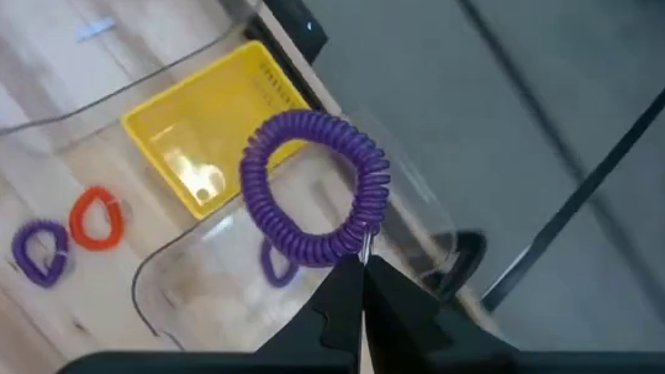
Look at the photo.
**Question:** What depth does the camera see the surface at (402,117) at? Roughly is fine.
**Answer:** 1562 mm.

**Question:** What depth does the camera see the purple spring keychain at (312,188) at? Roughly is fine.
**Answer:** 448 mm.

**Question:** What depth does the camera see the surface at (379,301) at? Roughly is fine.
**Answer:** 82 mm.

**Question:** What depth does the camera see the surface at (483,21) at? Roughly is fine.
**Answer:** 1825 mm.

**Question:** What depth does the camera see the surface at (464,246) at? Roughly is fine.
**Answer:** 478 mm.

